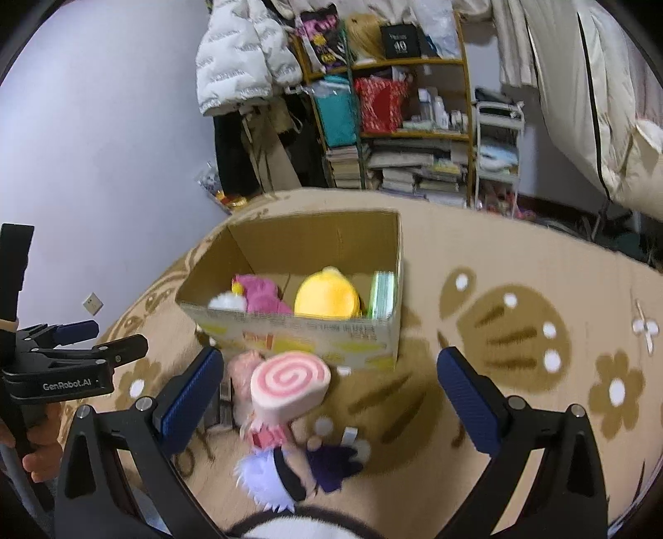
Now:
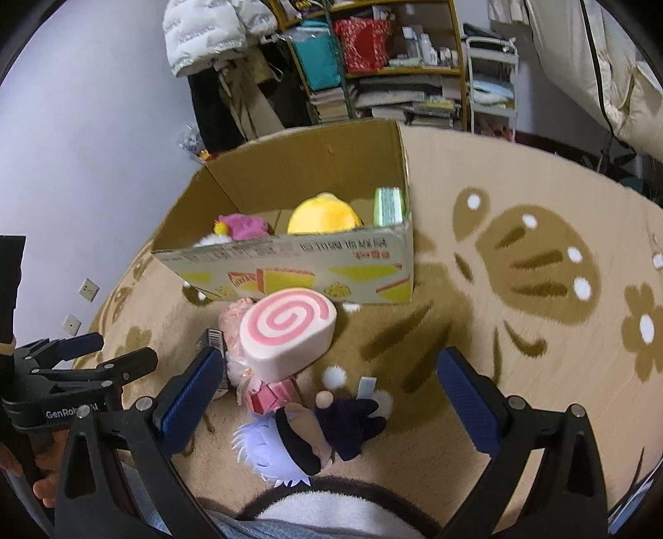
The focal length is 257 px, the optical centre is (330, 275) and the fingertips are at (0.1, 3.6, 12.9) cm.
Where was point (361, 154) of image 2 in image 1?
[365, 239]
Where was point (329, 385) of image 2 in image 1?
[319, 433]
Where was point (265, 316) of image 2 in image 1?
[272, 374]
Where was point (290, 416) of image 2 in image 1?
[285, 452]
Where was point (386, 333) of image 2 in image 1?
[370, 394]
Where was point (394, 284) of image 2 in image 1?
[380, 357]
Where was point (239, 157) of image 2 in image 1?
[259, 225]
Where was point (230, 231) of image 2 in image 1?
[245, 291]
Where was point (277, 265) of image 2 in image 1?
[286, 334]
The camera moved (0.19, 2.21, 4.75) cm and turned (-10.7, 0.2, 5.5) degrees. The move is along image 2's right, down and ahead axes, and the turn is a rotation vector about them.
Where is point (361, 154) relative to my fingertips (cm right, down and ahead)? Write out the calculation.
In image 1: (365, 239)
Lens distortion: too large to triangulate
Depth ≈ 25.0 cm
Right of the camera ≈ 3.3 cm
Down from the camera ≈ -12.8 cm
Offset = (right, down, depth) − fingertips = (3.3, -12.8, 25.0) − (0.1, 3.6, 12.9) = (3.2, -16.4, 12.1) cm
Between the fingers? no
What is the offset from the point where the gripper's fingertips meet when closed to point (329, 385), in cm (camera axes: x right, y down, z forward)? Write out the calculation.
In image 1: (319, 433)
Lens distortion: too large to triangulate
Depth ≈ 21.1 cm
Right of the camera ≈ -0.1 cm
Down from the camera ≈ 9.7 cm
Offset = (right, down, depth) − fingertips = (-0.1, 9.7, 21.1) − (0.1, 3.6, 12.9) = (-0.2, 6.1, 8.2) cm
Between the fingers? no
